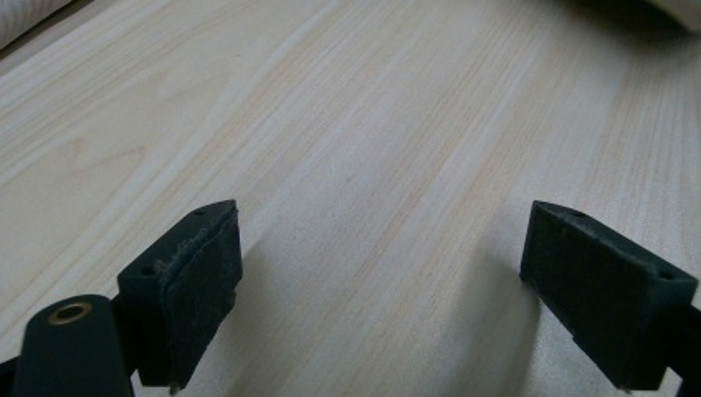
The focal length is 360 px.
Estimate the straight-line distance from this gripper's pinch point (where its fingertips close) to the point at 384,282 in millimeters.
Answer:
19

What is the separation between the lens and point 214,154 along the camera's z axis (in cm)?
12.3

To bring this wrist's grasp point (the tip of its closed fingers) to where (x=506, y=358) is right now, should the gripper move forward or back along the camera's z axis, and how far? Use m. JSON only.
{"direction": "back", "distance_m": 0.019}

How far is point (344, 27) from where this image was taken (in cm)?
15.4

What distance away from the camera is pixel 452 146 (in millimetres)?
125

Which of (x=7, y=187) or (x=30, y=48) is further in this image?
(x=30, y=48)

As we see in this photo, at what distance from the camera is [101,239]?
0.358ft

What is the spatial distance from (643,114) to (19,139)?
8.91 inches

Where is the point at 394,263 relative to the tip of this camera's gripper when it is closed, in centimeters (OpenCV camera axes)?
(0.3, 1.2, -0.7)

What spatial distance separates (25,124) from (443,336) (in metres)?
0.160

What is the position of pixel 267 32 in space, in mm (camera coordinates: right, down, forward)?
(-36, -71, 153)

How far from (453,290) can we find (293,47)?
0.371 ft

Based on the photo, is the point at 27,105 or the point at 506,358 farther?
the point at 27,105

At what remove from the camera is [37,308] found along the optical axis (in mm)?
99

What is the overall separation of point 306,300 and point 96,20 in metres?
0.155

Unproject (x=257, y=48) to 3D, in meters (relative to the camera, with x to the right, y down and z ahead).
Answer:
(-0.039, -0.062, 0.148)

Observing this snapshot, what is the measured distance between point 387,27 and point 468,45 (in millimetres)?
35

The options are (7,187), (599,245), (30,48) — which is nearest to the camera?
(599,245)

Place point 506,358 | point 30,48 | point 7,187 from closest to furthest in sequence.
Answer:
point 506,358
point 7,187
point 30,48

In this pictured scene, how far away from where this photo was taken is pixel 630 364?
59mm

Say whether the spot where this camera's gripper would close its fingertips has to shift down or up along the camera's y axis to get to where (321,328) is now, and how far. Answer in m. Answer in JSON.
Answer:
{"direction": "down", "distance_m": 0.028}

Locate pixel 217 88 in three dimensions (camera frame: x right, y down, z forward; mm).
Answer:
(-51, -42, 138)

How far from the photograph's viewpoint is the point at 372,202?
11.5cm

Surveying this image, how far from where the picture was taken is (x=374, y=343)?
9.6 cm

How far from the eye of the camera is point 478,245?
109 mm

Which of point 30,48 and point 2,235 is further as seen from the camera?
point 30,48
